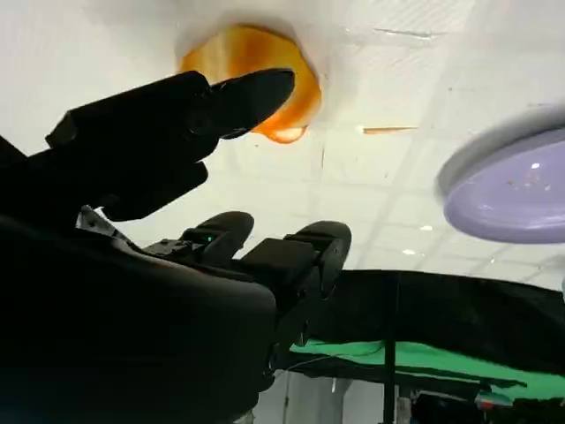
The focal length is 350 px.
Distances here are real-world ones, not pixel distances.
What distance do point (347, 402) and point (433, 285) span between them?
1038 millimetres

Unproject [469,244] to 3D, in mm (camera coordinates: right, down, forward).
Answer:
(252, 39, 466)

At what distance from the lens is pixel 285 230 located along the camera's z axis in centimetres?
49.3

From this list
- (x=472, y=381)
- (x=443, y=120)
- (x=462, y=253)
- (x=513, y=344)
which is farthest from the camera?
(x=472, y=381)

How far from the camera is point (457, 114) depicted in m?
0.265

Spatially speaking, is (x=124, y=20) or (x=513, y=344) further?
(x=513, y=344)

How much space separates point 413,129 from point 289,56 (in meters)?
0.124

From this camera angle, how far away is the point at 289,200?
1.360 feet

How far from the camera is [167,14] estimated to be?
0.221 m

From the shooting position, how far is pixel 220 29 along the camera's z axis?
0.741ft

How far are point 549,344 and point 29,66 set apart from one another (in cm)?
105.9

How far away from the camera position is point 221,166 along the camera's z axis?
369 millimetres

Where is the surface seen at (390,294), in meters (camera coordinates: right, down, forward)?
(0.261, 0.192, 0.838)

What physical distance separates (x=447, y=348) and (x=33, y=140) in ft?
2.822

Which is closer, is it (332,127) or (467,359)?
(332,127)

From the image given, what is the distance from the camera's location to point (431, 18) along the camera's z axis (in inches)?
8.01

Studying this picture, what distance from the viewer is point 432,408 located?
2.709 metres

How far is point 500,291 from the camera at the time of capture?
0.839 m

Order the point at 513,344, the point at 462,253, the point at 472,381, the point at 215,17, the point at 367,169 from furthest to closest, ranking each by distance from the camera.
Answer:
the point at 472,381
the point at 513,344
the point at 462,253
the point at 367,169
the point at 215,17

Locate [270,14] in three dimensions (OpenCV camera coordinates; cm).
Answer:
(-0.8, -12.5, 21.3)

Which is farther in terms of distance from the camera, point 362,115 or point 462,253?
point 462,253

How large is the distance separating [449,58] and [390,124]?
0.222 feet

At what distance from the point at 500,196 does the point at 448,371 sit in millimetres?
741
